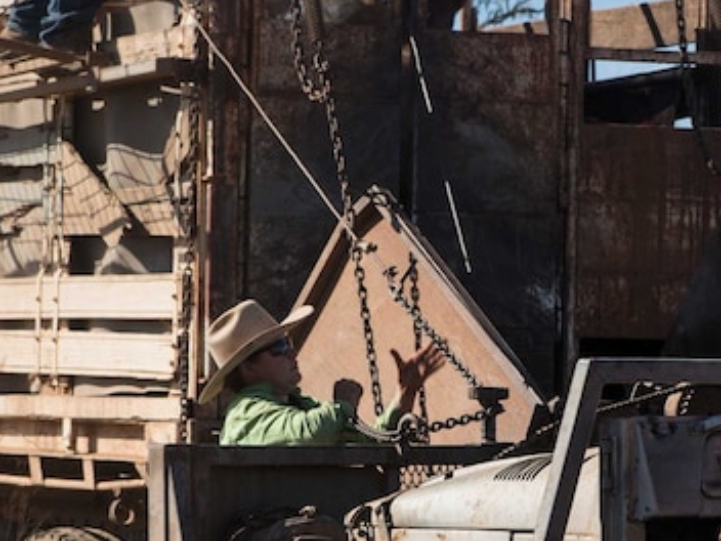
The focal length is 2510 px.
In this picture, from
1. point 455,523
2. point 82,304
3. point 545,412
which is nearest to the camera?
point 455,523

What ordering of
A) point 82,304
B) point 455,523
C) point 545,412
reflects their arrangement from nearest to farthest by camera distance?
point 455,523 → point 545,412 → point 82,304

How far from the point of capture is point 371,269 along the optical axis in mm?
8802

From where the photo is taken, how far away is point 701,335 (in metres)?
9.36

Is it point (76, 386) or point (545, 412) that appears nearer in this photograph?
point (545, 412)

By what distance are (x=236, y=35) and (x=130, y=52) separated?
1.71 ft

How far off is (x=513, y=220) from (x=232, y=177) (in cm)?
115

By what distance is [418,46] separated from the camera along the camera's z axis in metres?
9.62

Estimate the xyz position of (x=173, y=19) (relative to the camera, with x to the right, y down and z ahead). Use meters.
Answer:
(-0.70, -0.93, 9.38)

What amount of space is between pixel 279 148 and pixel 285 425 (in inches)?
56.6

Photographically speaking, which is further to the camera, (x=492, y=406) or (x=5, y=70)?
(x=5, y=70)

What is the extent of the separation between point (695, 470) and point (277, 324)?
8.76 ft

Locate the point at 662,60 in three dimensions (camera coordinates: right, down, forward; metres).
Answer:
(1.17, -0.81, 9.68)

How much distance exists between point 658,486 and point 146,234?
373cm

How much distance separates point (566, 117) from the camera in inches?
383

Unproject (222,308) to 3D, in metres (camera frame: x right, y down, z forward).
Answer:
(-0.50, 0.14, 9.02)

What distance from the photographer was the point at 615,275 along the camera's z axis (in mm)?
9698

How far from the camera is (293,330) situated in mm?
9172

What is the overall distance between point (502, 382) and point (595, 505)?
220cm

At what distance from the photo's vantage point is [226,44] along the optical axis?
9.13 meters

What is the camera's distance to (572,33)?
9712mm

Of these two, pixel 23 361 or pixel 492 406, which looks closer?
pixel 492 406

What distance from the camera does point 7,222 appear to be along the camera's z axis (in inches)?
407
